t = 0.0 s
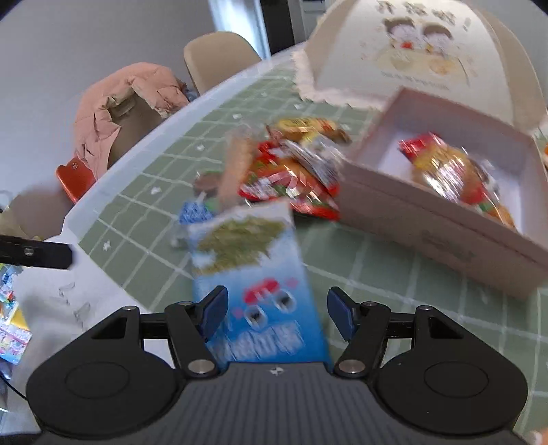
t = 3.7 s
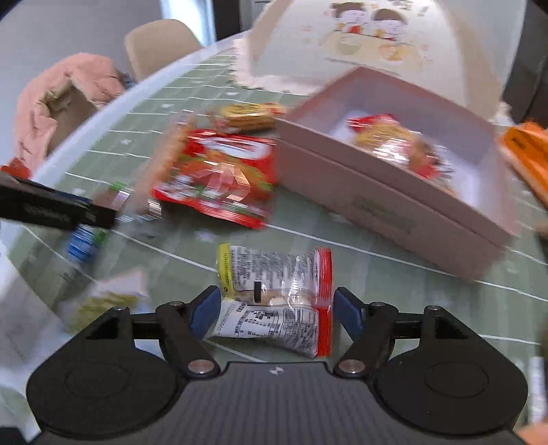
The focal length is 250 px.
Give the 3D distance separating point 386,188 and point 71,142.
about 0.484 m
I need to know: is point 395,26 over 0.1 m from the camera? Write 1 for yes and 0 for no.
1
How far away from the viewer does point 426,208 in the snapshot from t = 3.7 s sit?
about 0.158 m
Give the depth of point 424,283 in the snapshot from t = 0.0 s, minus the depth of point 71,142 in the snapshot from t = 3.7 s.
-0.143 m
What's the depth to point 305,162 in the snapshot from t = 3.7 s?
about 0.198 m
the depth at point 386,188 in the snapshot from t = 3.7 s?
about 0.167 m
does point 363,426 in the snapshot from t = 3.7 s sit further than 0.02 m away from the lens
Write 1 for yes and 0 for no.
1
